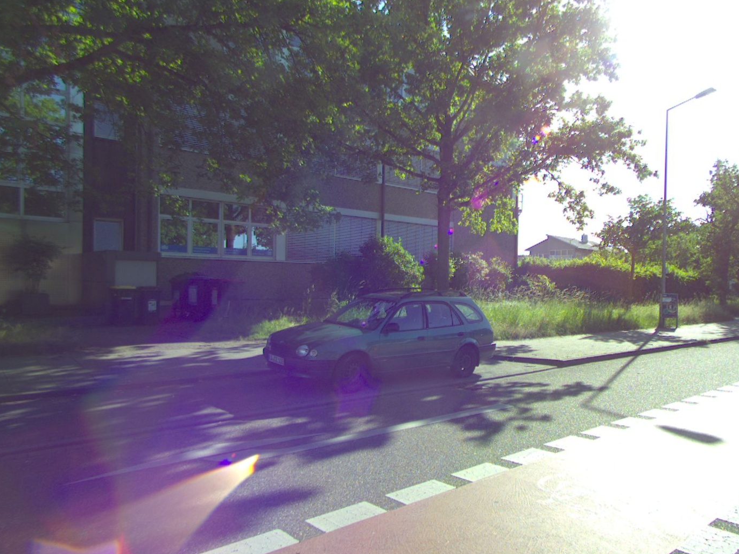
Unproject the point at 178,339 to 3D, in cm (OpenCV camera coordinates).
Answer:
(-414, 130, 1176)

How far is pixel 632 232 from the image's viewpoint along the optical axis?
943 inches

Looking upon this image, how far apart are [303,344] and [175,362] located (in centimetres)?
277

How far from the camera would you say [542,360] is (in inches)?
433

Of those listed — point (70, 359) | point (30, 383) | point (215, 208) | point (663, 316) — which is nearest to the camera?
point (30, 383)

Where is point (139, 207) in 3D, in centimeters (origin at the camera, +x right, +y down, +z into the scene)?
(-790, -231, 1877)

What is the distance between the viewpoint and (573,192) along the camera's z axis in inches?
722

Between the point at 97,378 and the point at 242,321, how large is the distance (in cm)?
611

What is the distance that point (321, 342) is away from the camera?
7538 millimetres

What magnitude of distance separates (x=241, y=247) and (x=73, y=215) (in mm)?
5918

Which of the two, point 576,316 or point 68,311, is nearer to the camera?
point 68,311

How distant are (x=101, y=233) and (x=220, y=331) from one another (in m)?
8.53

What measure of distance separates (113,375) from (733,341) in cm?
1687

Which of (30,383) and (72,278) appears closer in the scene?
(30,383)

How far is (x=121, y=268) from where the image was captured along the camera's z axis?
49.8 feet

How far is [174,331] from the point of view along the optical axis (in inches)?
511

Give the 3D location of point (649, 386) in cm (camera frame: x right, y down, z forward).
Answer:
(444, 167, 827)

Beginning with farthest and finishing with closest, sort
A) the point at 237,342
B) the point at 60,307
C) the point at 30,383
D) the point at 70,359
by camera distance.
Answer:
the point at 60,307, the point at 237,342, the point at 70,359, the point at 30,383

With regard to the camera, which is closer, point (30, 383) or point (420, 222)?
point (30, 383)

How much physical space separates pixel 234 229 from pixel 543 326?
52.2 feet

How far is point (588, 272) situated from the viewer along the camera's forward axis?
27.9 meters

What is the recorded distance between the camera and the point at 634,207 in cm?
2466

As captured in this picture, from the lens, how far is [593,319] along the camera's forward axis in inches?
691
